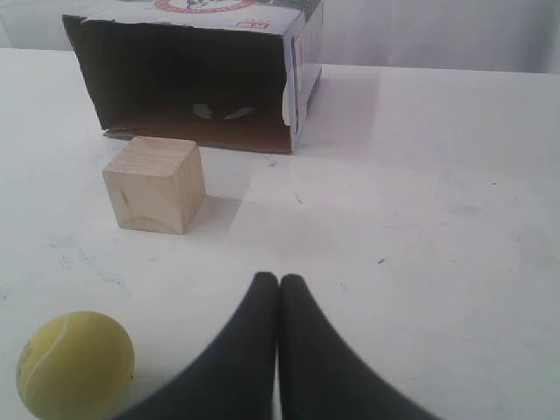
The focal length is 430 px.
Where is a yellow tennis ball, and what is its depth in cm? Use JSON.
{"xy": [76, 362], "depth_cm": 22.7}
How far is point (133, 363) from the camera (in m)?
0.254
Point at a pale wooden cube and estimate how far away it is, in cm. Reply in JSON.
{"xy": [154, 179], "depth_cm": 34.9}
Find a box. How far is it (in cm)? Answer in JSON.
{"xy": [222, 73], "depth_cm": 65.8}
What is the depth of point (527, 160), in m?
0.455
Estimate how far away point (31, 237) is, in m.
0.386
